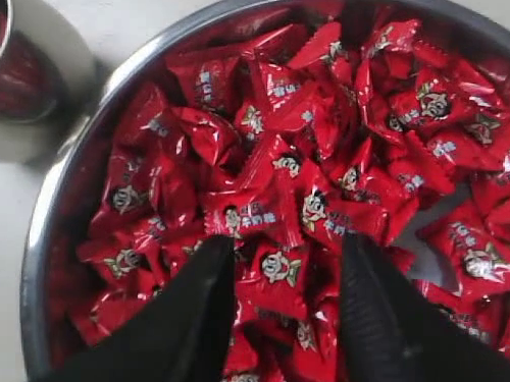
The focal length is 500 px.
range to the cup (inches): 8
required end effector move to reach the wide shiny steel bowl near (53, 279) (inches; use signs: + is right and up and forward): [-4, -2, +3]
lateral gap from the fingertips to the cup (inches; use signs: + is right): -4
Image up/down needed from the gripper's centerline for the cup: up
